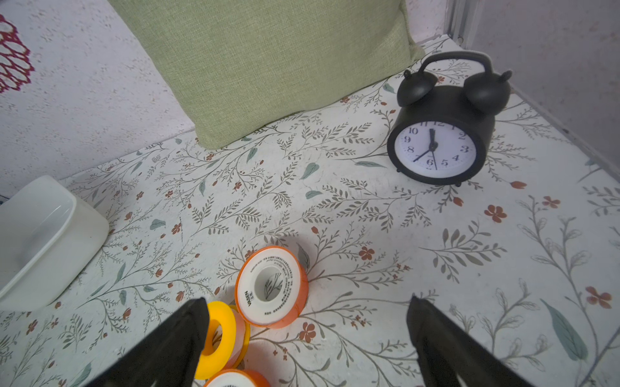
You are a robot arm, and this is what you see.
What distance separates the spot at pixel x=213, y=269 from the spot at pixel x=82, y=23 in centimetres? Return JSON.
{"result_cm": 44.9}
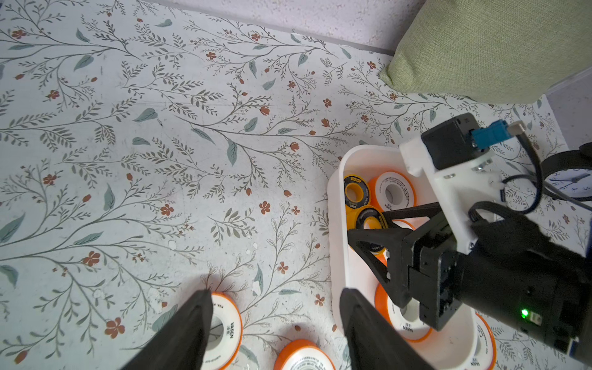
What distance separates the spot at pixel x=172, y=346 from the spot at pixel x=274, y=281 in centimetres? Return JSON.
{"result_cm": 21.9}
